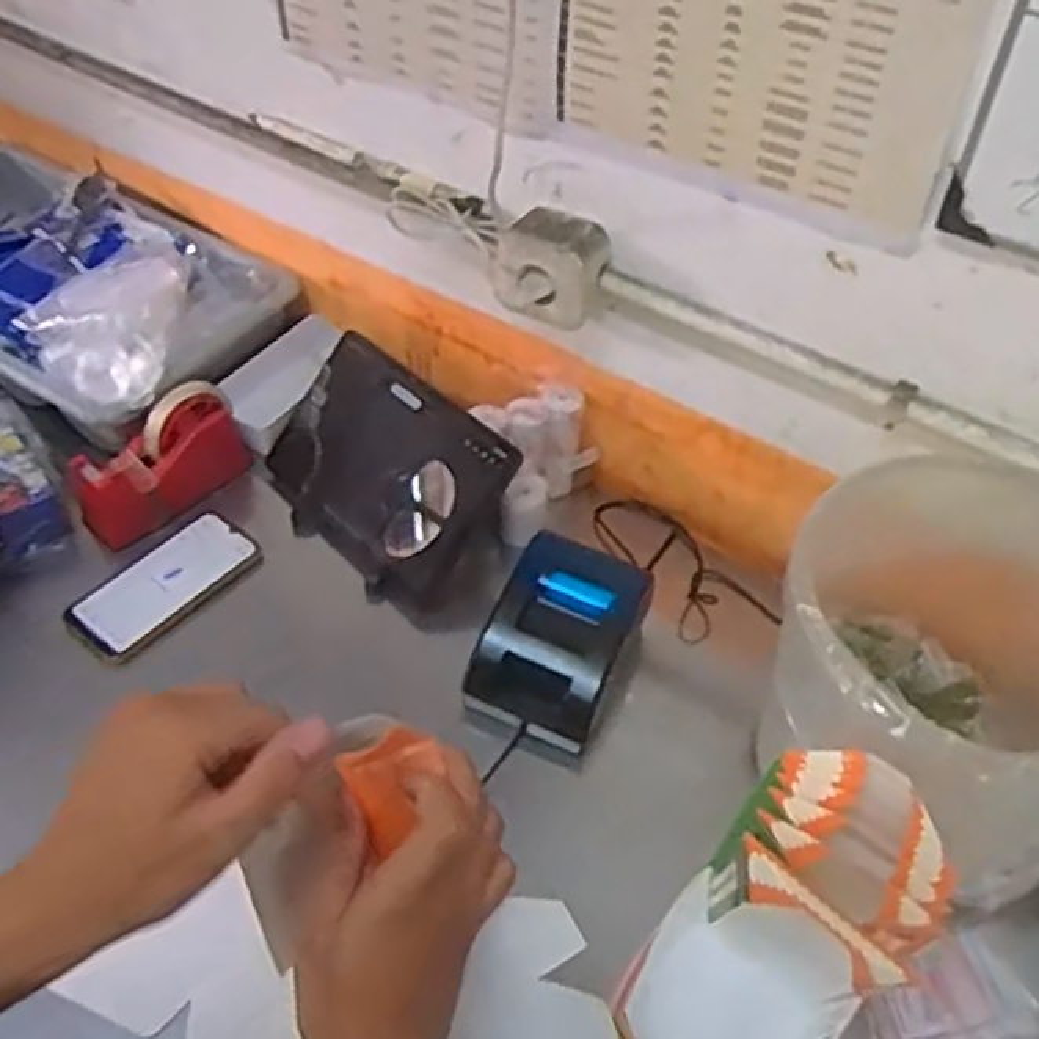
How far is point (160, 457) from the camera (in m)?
0.969
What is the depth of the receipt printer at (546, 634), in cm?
88.1
